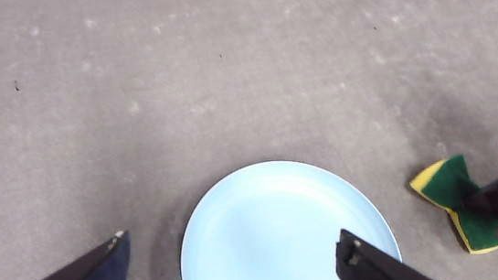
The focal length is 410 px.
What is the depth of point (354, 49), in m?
0.557
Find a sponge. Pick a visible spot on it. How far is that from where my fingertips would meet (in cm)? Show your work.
Where the fingertips would meet: at (233, 244), depth ≈ 13.3 cm
Sponge: at (444, 183), depth ≈ 43.9 cm
Ahead = object depth − fingertip depth = 43.9 − 13.3 = 30.6 cm
Right of the fingertips ≈ 22.2 cm
Down from the fingertips ≈ -0.3 cm
Distance = √(ahead² + right² + down²) = √(30.6² + 22.2² + (-0.3)²) = 37.8 cm
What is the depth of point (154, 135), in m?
0.453
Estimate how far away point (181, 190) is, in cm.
42.3
